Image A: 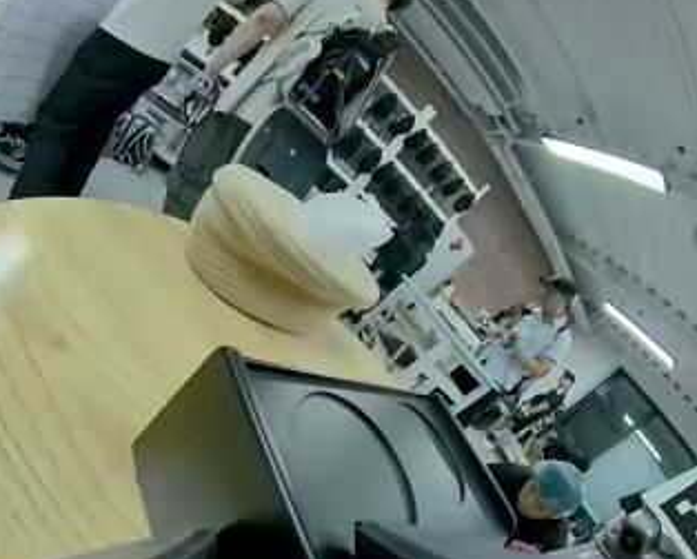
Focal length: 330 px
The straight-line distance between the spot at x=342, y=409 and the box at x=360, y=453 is 19 mm.
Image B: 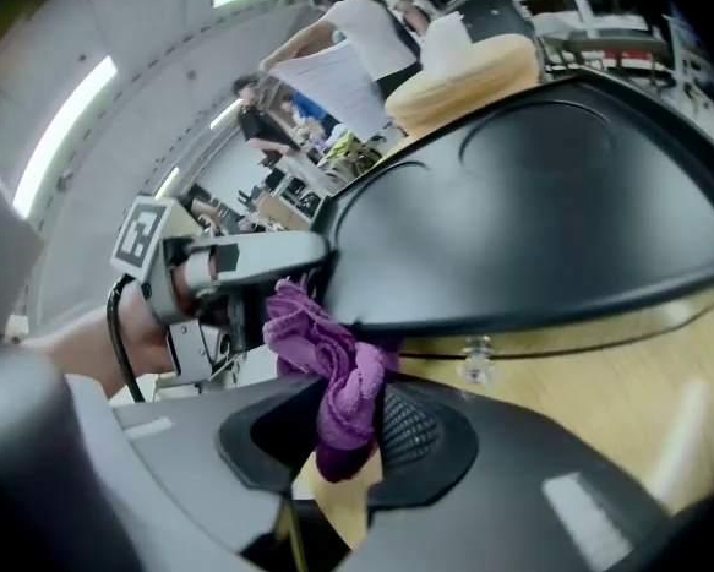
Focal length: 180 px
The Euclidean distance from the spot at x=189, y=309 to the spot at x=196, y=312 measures 7 mm.
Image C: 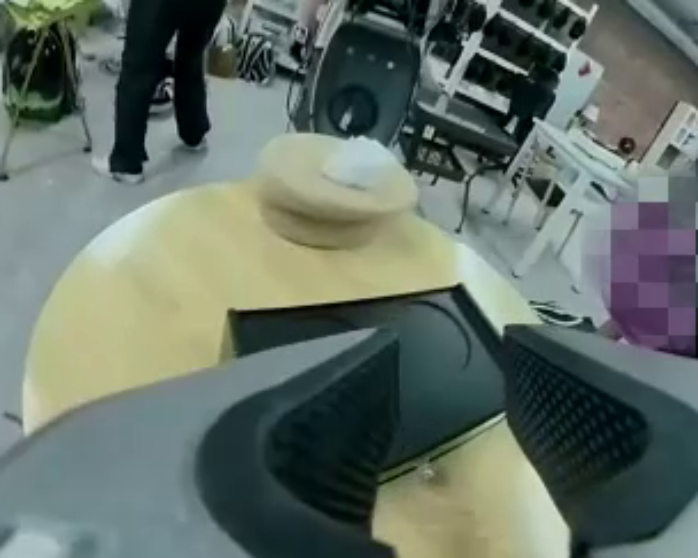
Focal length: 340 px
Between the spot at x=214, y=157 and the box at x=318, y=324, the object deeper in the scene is the spot at x=214, y=157.
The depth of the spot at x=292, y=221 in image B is 2392 mm.
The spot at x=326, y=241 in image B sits 136 mm from the camera.
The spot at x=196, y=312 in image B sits 124 mm from the camera.
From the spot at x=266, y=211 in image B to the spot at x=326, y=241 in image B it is 2527 mm.
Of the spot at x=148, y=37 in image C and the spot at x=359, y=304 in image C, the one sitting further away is the spot at x=148, y=37 in image C.
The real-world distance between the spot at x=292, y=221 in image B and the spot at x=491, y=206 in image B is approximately 2651 mm.
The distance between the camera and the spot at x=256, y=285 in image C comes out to 420 mm.
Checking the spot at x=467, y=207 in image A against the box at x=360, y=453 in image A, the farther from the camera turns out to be the spot at x=467, y=207 in image A.
